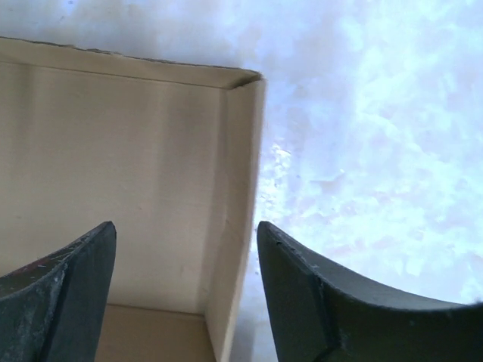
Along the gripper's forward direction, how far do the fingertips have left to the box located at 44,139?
10.5 centimeters.

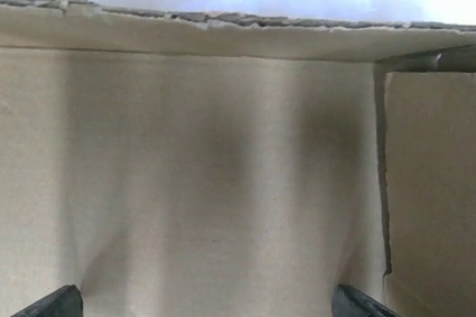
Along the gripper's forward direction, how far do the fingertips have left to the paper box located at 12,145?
3.0 centimeters.

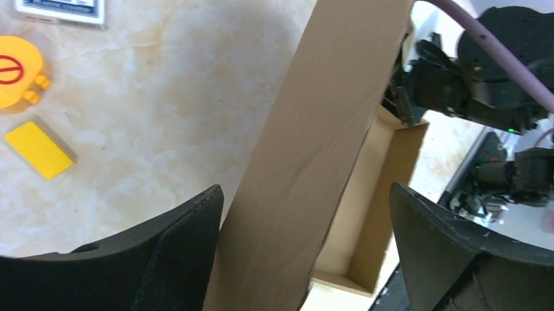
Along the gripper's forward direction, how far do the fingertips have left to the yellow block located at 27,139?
10.0 centimeters.

